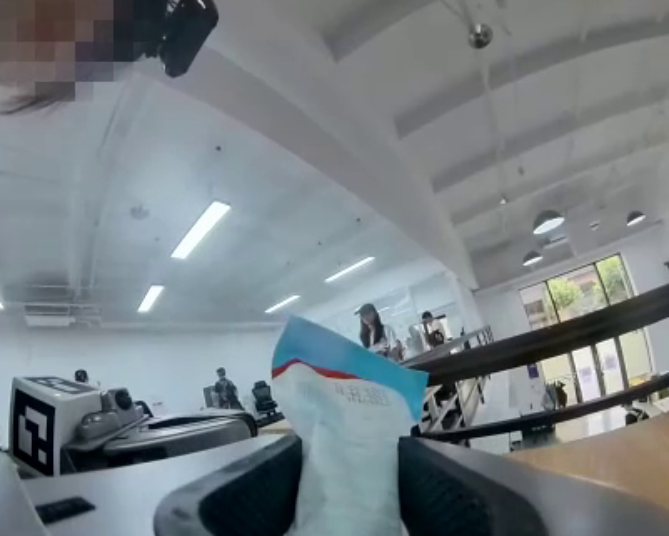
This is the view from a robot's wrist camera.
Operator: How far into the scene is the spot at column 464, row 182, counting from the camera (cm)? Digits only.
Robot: 443.6
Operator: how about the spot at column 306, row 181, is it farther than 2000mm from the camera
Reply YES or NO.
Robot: YES
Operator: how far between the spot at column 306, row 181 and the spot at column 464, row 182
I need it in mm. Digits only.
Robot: 2917
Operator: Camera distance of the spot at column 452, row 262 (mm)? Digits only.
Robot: 4460
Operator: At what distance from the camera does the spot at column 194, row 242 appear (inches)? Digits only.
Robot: 118.5
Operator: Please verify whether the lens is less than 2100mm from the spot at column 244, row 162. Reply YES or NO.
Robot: NO
